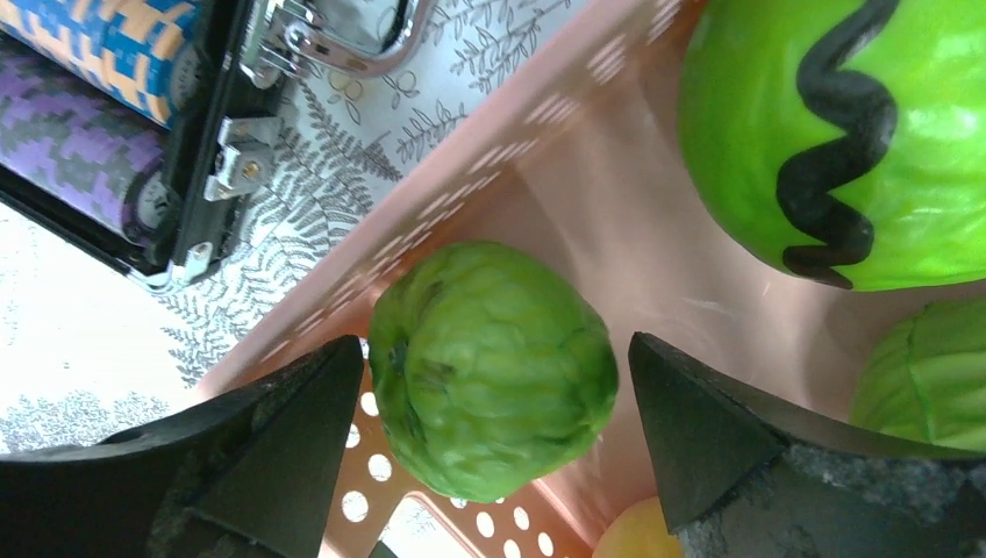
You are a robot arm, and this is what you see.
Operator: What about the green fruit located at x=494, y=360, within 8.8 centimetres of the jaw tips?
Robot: Yes.
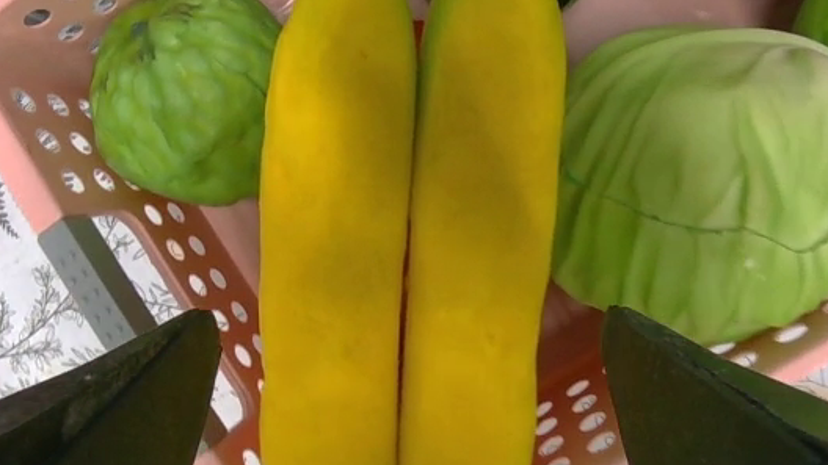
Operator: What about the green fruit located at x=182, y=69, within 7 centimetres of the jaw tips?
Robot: No.
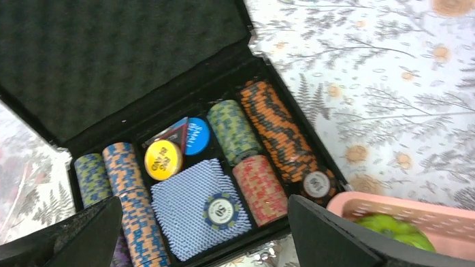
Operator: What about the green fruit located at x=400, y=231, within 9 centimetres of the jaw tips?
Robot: No.
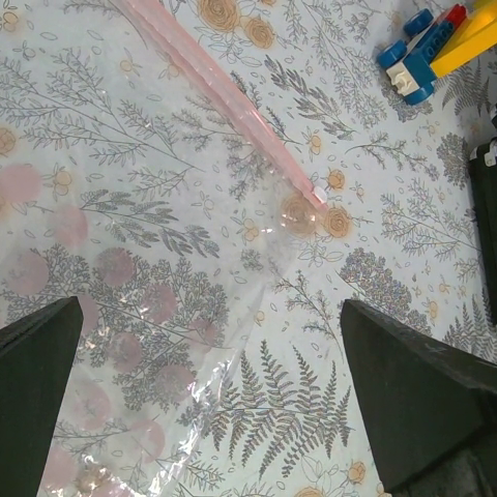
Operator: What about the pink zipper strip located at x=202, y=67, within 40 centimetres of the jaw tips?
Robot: Yes.
